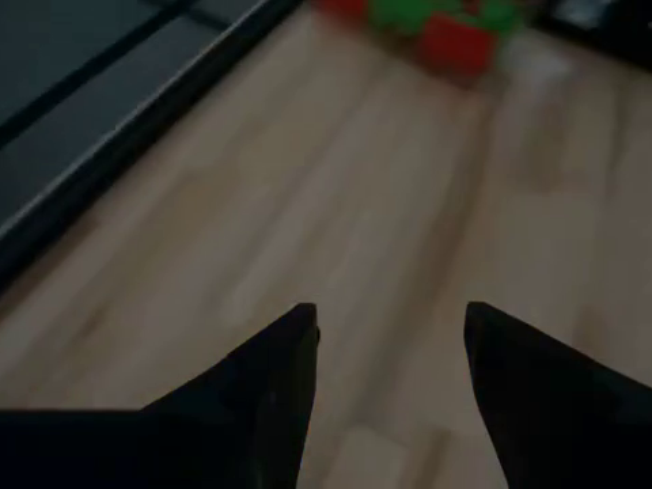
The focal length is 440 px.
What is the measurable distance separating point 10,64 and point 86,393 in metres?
1.791

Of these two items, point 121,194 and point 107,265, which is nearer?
point 107,265

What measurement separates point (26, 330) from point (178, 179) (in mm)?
153

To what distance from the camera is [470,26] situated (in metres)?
0.446

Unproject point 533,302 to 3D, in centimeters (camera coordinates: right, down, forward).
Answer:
(16.7, 4.6, 34.1)

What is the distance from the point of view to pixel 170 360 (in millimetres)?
300

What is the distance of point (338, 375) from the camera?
11.89 inches

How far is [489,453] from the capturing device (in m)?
0.282

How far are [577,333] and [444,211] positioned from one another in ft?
0.478

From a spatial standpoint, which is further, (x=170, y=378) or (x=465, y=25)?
(x=465, y=25)

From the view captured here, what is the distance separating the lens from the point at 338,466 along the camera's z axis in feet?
0.896

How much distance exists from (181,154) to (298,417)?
1.139ft

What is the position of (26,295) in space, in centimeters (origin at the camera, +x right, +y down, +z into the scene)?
(-20.6, 3.5, 31.6)

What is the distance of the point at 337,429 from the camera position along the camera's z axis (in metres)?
0.284

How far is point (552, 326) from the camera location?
13.07 inches

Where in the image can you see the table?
[368,190]

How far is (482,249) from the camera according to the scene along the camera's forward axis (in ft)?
1.194
